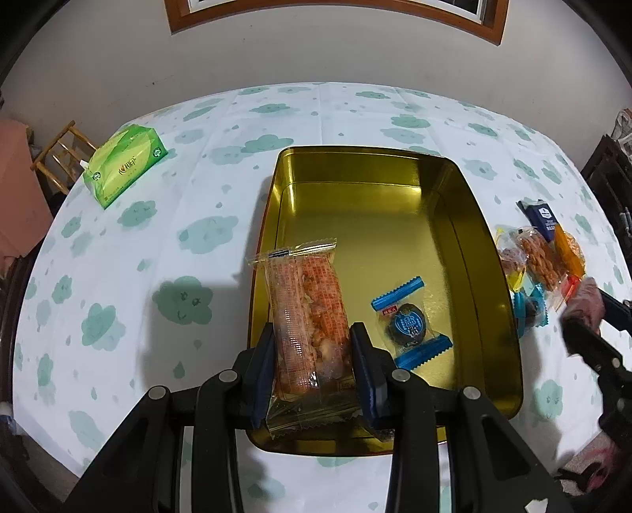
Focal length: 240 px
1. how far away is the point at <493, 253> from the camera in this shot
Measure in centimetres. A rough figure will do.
15 cm
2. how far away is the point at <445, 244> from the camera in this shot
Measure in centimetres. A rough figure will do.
21 cm
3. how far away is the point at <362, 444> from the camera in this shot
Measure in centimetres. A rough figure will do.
11 cm
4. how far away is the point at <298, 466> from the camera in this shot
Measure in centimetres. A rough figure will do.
13 cm
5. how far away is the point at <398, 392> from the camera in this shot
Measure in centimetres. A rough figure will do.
7 cm
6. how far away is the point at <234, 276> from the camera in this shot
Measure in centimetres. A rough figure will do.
20 cm
